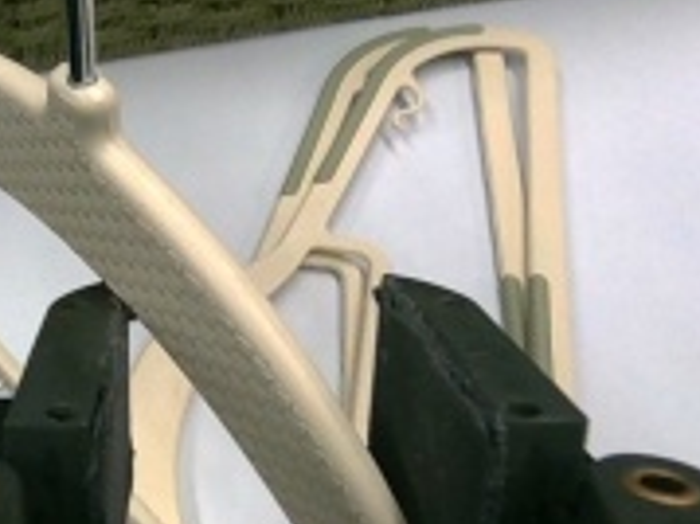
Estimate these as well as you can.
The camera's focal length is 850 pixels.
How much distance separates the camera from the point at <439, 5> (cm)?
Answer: ~39.6 centimeters.
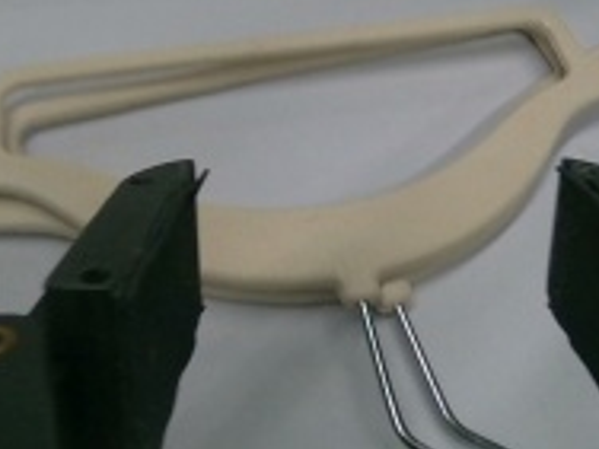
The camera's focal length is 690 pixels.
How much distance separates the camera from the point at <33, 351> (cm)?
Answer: ~6.5 centimeters.
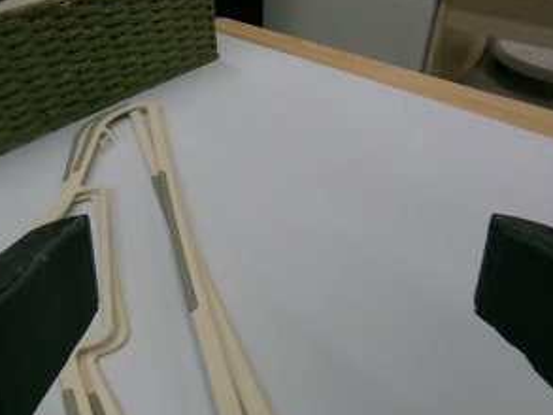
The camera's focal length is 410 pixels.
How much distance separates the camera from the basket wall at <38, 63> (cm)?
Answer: ~37.1 centimeters.
